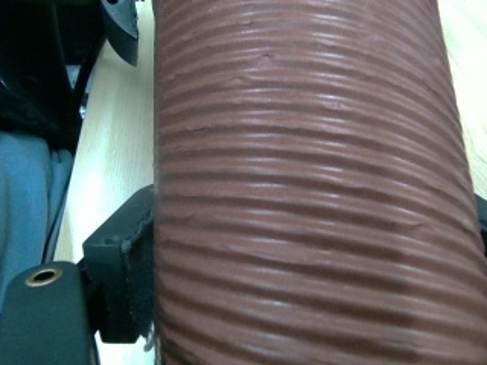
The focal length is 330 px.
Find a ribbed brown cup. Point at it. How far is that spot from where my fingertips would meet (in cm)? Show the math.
Where the fingertips would meet: pixel (297, 201), depth ≈ 11.2 cm
Ribbed brown cup: pixel (323, 269), depth ≈ 5.0 cm
Forward = object depth - fingertip depth = 5.0 - 11.2 = -6.2 cm
Right of the fingertips ≈ -0.1 cm
Down from the fingertips ≈ 0.7 cm
Total distance = √(forward² + right² + down²) = √((-6.2)² + (-0.1)² + 0.7²) = 6.2 cm
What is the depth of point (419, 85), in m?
0.063
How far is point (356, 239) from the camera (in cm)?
5.1
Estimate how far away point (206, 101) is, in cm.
6.1
